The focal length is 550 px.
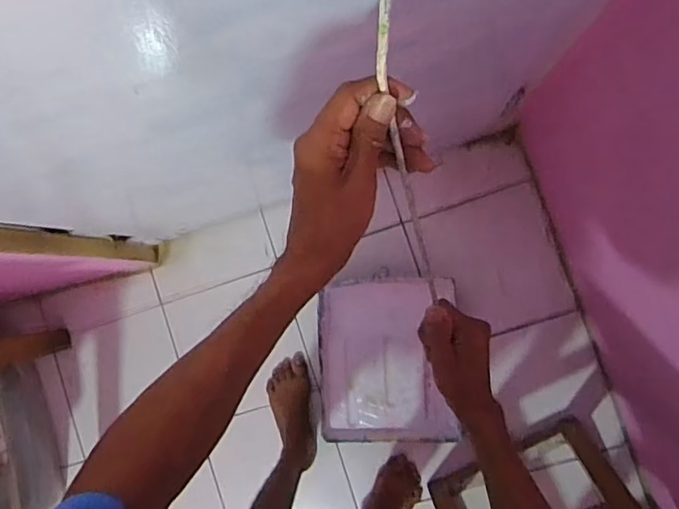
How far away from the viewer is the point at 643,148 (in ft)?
2.47

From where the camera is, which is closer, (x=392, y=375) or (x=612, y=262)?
(x=612, y=262)

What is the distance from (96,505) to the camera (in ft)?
1.14

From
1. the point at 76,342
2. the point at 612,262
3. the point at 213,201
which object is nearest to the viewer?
the point at 612,262

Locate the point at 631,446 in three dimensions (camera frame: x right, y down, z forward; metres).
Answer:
(0.604, 0.398, 1.164)

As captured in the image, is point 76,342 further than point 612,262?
Yes

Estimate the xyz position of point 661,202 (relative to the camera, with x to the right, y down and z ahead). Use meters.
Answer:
(0.435, -0.070, 0.763)

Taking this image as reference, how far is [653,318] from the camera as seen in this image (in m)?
0.88

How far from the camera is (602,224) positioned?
0.95 m

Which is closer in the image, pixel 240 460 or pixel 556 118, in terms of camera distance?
pixel 556 118

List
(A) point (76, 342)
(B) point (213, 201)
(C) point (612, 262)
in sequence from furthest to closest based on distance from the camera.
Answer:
(A) point (76, 342)
(B) point (213, 201)
(C) point (612, 262)

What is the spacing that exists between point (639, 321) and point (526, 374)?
32.4cm

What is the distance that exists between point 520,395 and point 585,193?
0.48 meters

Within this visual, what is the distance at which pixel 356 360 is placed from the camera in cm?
121.4

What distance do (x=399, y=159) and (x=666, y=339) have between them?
675 millimetres

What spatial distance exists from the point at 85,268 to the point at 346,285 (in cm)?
59.7

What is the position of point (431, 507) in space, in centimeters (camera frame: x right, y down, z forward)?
(18.6, 51.0, 112.5)

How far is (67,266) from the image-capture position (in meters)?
1.23

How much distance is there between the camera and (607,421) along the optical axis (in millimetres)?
1190

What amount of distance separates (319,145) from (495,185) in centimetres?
89.6

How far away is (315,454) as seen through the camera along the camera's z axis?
4.076ft

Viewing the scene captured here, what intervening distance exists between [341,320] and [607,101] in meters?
0.67

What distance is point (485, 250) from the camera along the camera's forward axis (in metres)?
1.21
